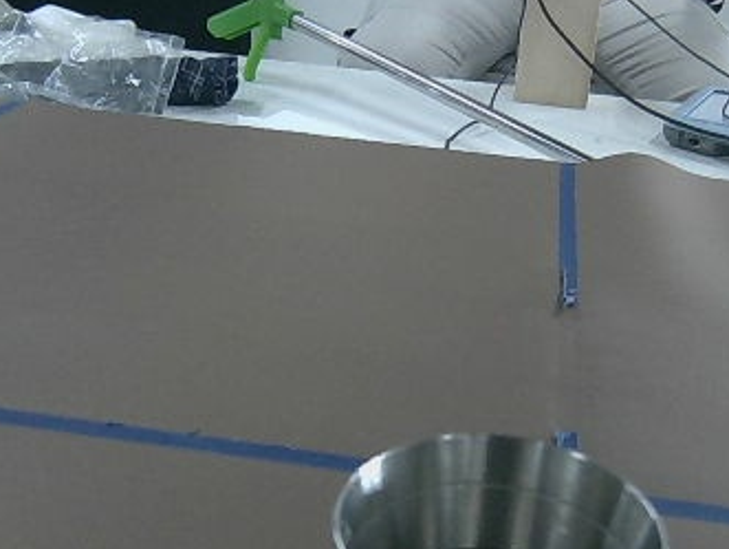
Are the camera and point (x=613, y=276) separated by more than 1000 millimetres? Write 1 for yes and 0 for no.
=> 0
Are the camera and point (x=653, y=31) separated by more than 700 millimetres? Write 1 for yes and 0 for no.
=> 1
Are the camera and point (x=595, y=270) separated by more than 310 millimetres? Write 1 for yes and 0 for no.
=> 1
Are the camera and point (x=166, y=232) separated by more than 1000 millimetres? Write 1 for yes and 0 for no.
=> 0
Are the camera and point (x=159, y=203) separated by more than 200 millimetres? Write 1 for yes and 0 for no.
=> 1
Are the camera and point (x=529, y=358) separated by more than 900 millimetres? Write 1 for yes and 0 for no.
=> 0
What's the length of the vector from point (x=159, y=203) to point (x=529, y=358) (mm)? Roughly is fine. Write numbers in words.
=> Two hundred fifty-three millimetres
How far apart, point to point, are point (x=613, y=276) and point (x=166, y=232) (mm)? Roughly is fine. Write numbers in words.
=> Two hundred thirty-eight millimetres
